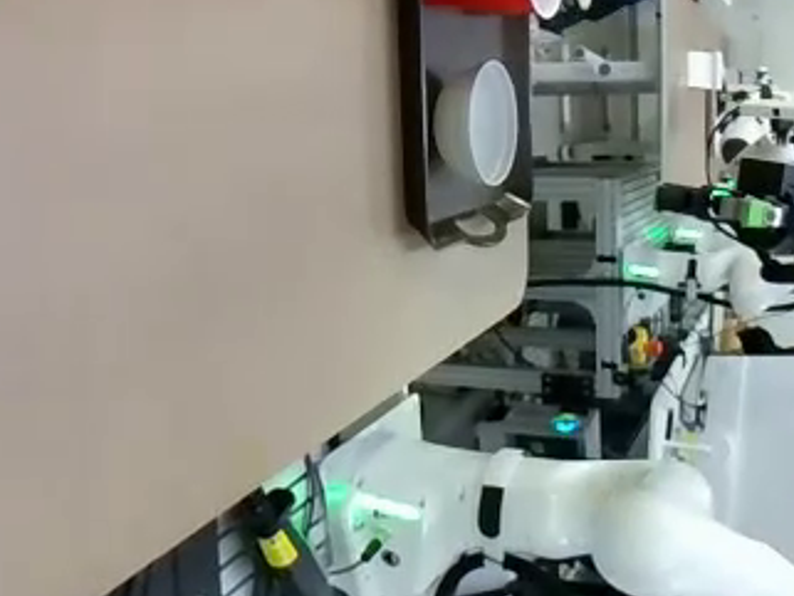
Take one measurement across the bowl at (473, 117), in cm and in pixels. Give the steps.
Physical size ≈ 9.8 cm
Edges: (476, 70), (476, 181)
Apparent size = 181 - 70 = 111 px
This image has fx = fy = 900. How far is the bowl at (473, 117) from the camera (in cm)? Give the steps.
Depth = focal length * physical size / apparent size = 900 * 9.8 / 111 = 79.5 cm
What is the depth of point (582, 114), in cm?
319.9
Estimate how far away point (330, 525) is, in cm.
93.4
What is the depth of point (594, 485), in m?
0.90
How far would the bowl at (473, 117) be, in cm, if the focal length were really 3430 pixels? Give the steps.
Depth = focal length * physical size / apparent size = 3430 * 9.8 / 111 = 302.8 cm
